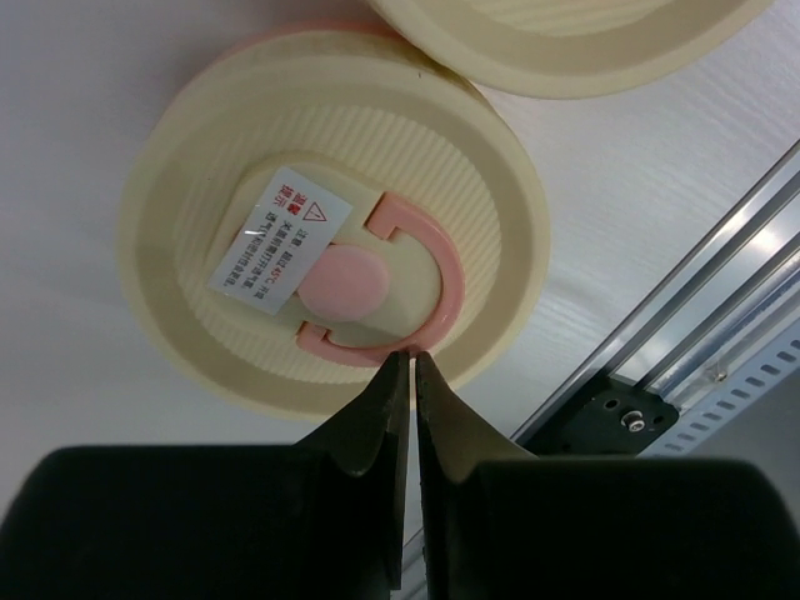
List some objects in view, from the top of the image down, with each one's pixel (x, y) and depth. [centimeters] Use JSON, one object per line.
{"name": "cream round plastic container", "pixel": [558, 49], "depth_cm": 10.2}
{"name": "cream round plastic container", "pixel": [318, 204], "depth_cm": 11.7}
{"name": "metal rail", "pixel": [739, 286], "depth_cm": 24.6}

